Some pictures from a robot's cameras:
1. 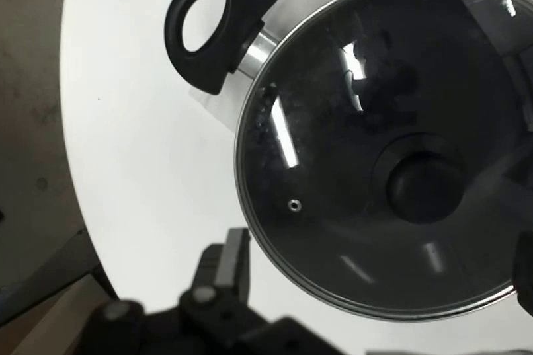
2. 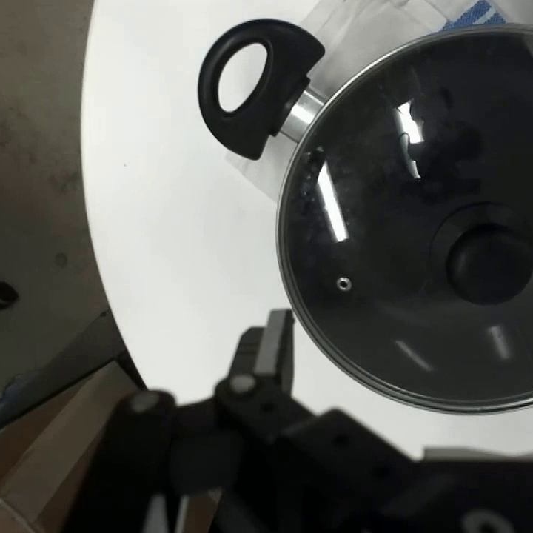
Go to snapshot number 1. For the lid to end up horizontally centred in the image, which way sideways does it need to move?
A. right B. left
B
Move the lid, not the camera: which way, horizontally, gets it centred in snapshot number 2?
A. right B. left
B
